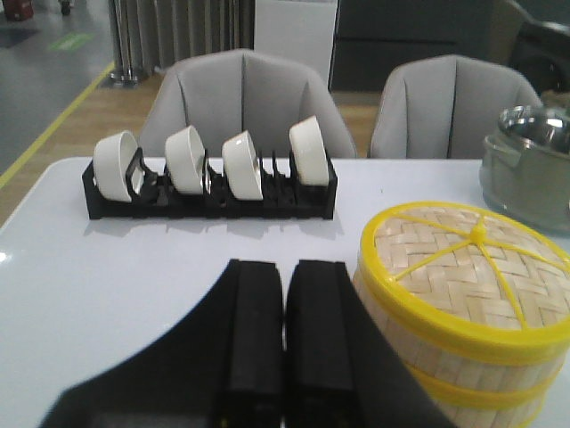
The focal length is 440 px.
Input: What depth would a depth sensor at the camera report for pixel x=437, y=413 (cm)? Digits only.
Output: 6.8
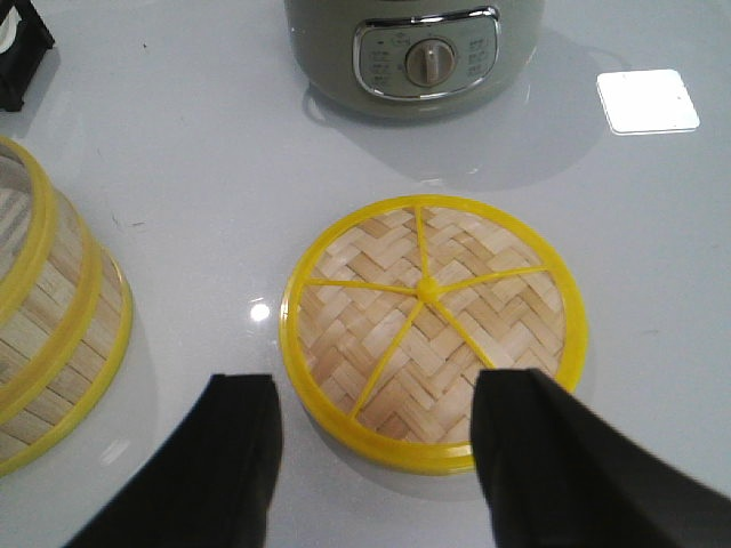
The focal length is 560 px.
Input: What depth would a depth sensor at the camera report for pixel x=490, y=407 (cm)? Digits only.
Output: 9.9
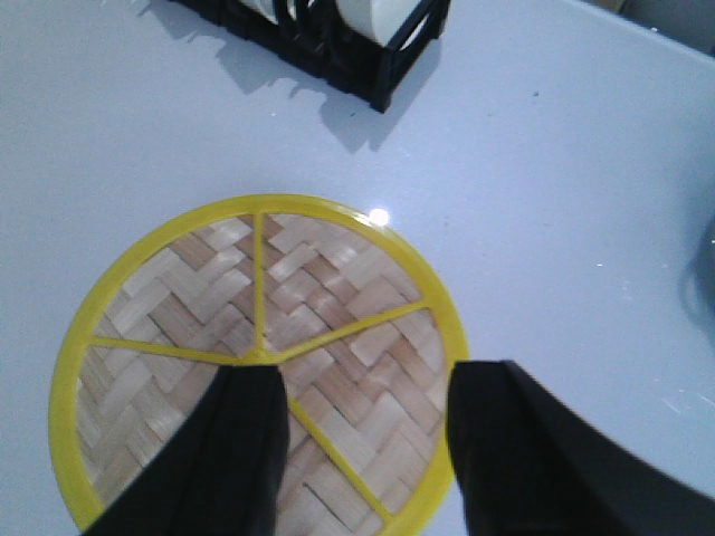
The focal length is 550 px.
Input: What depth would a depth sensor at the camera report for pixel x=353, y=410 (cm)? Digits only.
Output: 26.8
